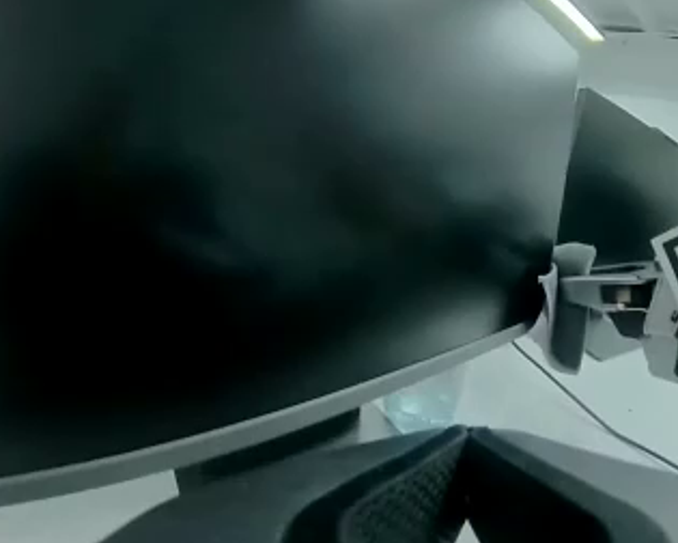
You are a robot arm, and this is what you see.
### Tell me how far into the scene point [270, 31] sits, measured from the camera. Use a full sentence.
The camera sees point [270, 31] at a depth of 136 mm.

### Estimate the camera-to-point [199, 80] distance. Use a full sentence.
Along the camera's viewing axis, point [199, 80] is 132 mm out.

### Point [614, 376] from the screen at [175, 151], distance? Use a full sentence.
As the crow flies, point [614, 376] to the screen at [175, 151] is 626 mm.

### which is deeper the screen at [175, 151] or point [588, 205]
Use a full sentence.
Ranking the screen at [175, 151] and point [588, 205] by depth, the farther comes out as point [588, 205].

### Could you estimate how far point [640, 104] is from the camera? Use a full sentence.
The camera sees point [640, 104] at a depth of 2644 mm.

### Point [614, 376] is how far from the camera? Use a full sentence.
From where the picture was taken, point [614, 376] is about 398 mm away.

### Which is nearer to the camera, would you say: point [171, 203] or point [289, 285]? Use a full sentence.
When point [171, 203] and point [289, 285] are compared by distance to the camera, the closer is point [171, 203].

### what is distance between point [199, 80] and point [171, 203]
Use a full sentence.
The vector from point [199, 80] to point [171, 203] has a length of 52 mm.

